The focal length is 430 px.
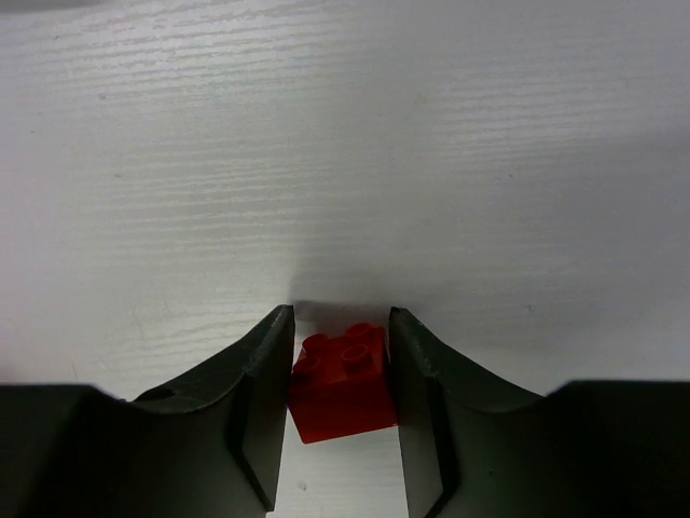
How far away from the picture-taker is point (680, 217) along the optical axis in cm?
13.3

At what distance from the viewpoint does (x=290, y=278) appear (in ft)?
0.497

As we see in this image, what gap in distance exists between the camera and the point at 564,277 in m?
0.142

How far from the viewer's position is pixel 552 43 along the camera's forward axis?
0.123 meters

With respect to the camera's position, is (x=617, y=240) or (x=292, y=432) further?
(x=292, y=432)

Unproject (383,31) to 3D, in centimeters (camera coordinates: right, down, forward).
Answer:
(1.3, -6.8, 12.7)

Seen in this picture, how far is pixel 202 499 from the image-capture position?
6.2 cm

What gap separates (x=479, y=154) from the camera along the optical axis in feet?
0.439

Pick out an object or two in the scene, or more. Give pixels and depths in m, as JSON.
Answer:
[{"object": "table", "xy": [323, 130], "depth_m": 0.136}]

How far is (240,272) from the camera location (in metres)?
0.153

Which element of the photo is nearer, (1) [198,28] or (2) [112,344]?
(1) [198,28]

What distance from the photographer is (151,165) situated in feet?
0.475

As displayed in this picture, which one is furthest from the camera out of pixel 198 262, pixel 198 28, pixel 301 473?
pixel 301 473

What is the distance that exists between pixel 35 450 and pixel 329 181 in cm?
11.8

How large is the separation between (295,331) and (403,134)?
79 mm

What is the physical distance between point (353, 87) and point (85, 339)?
0.458 feet

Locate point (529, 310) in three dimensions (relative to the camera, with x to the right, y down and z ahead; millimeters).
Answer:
(65, 18, 146)

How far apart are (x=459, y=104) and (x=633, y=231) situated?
70 millimetres
